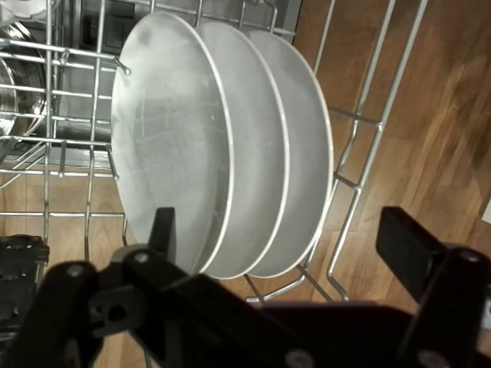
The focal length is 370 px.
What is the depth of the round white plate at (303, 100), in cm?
24.9
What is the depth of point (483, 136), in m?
1.308
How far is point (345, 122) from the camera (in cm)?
114.5
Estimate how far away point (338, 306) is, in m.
0.097
